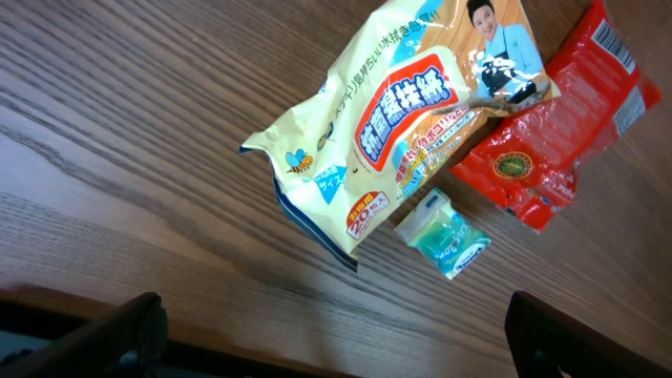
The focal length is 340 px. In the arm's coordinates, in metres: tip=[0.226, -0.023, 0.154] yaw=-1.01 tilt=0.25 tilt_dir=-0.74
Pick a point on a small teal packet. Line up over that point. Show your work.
Small teal packet: at (435, 230)
Where the gripper would land: (285, 168)
Gap right in the picture ≈ 0.117 m
Gap up in the picture ≈ -0.065 m
Picture right, in the arm's axes = (cos(yaw), sin(yaw)) = (cos(-1.01), sin(-1.01)) = (0.532, -0.847)
Picture up, in the arm's axes = (-sin(yaw), cos(yaw)) = (0.847, 0.532)
Move = gap right × picture right + gap up × picture up = 0.117 × (0.532, -0.847) + (-0.065) × (0.847, 0.532) = (0.007, -0.134) m
New position = tip + move = (0.226, -0.023) + (0.007, -0.134) = (0.233, -0.157) m
Length of the move = √(0.007² + (-0.134)²) = 0.134 m
Already lined up (within 0.02 m)? 0.134 ≥ 0.02, so no
